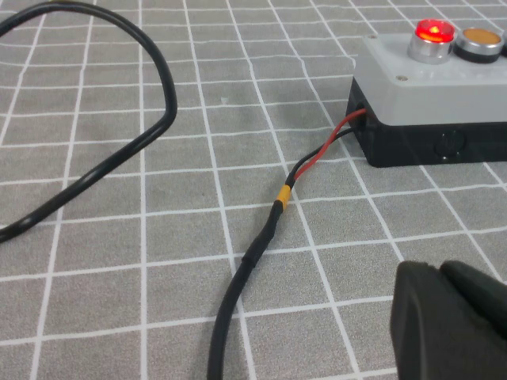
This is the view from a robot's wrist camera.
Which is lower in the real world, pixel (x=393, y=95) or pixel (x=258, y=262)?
It's pixel (x=258, y=262).

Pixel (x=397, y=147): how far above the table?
It's 1.7 cm up.

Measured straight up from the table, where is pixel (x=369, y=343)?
Its height is 0.0 cm.

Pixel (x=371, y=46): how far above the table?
It's 6.6 cm up.

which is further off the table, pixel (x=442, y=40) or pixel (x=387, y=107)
Pixel (x=442, y=40) is higher.

